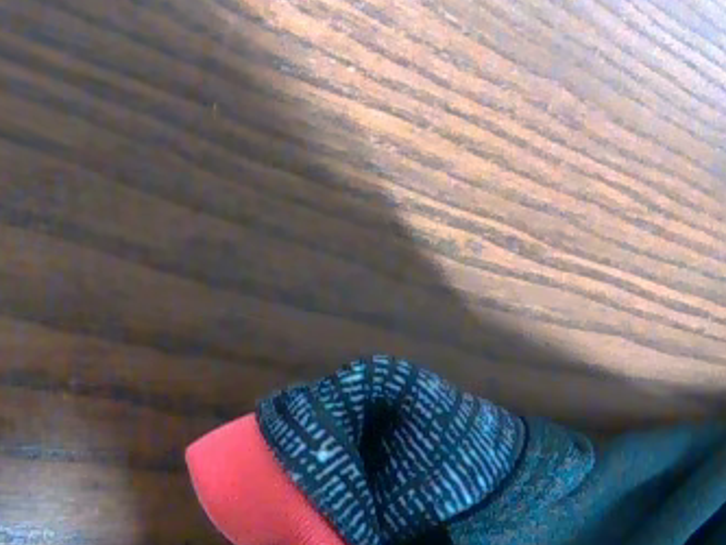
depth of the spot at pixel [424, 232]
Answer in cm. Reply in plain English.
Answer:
Around 15.2cm.
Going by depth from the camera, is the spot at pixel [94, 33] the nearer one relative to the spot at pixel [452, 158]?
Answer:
Yes
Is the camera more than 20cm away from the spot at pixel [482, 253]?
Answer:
No
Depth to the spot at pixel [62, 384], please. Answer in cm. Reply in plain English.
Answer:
Maybe 10.5cm.
